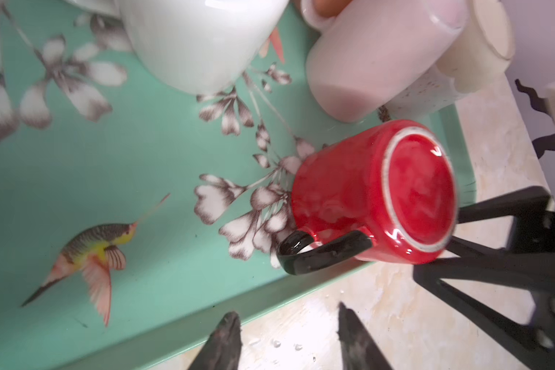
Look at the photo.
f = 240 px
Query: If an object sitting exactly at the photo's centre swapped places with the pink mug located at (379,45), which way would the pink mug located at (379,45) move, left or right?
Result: Left
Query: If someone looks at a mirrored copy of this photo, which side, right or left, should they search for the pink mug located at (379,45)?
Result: Left
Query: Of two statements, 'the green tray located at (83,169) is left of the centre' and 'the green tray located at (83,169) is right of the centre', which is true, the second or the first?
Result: The first
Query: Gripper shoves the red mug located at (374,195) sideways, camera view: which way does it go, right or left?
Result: Right
